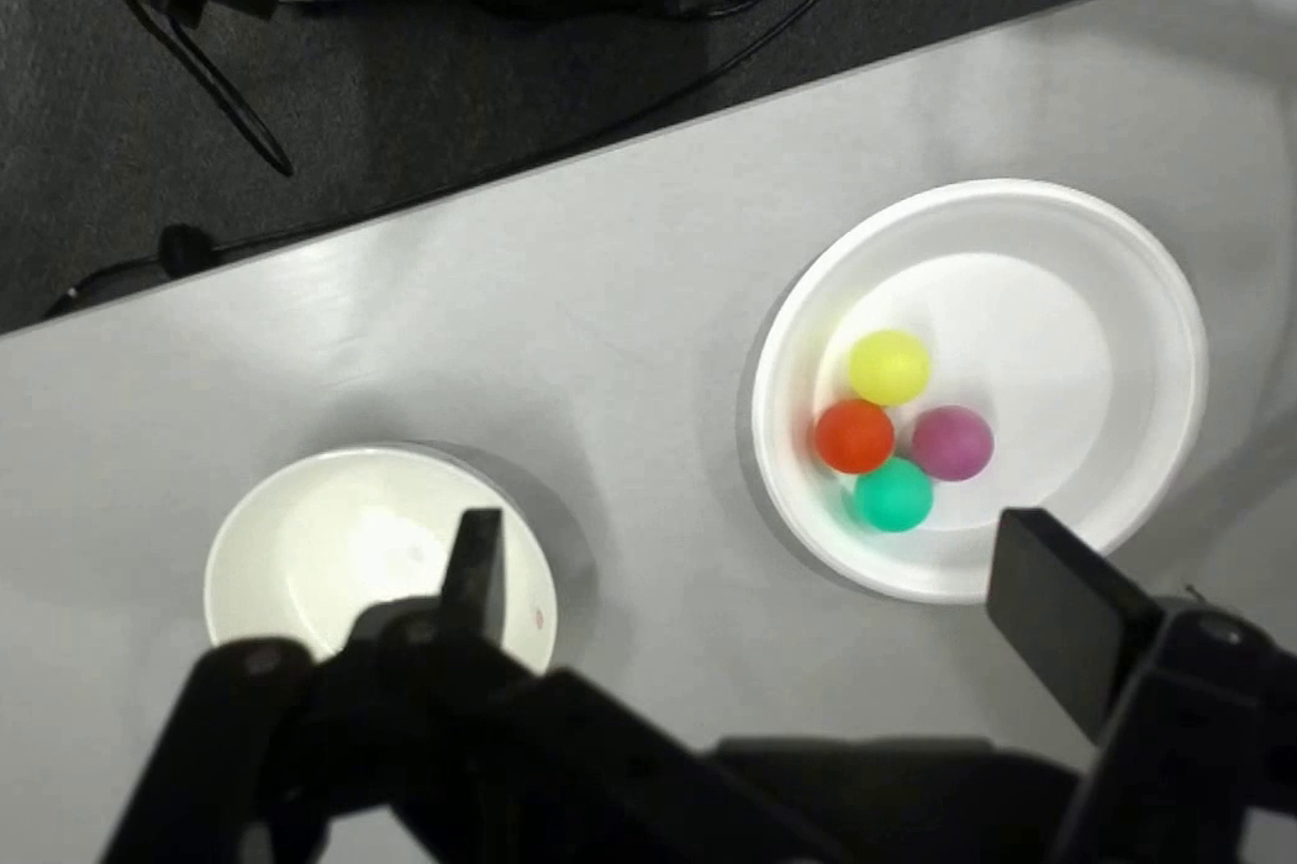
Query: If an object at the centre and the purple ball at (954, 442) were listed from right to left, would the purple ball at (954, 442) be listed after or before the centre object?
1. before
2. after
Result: 1.
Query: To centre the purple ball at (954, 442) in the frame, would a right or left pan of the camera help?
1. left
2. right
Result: 2.
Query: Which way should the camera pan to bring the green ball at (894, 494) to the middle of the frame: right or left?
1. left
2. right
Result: 2.
